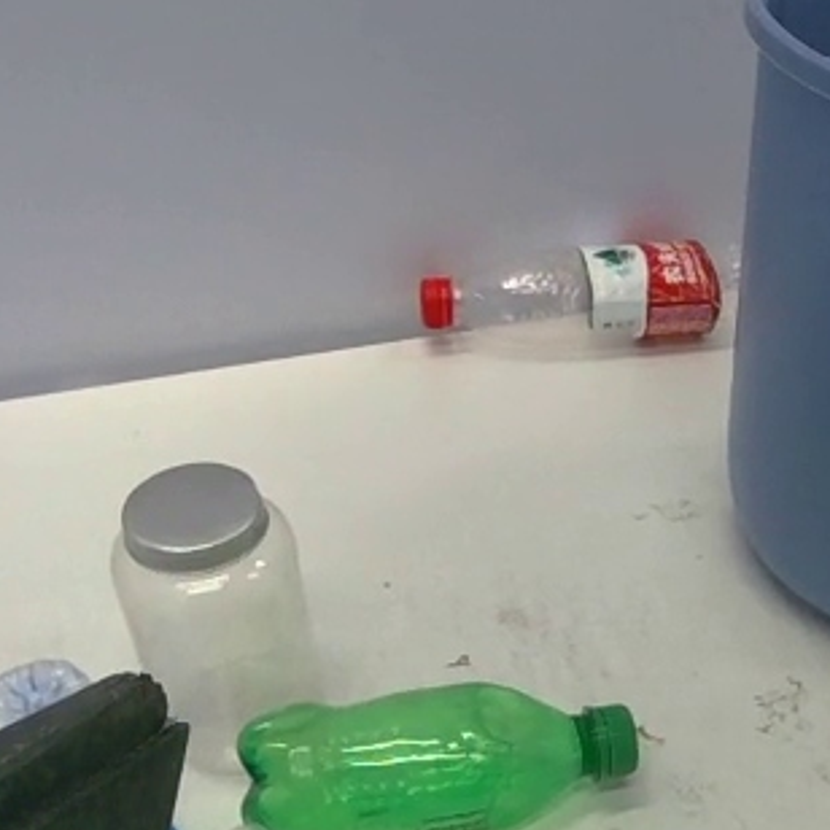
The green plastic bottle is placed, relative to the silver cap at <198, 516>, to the right in this shot.
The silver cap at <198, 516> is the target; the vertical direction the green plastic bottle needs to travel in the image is up.
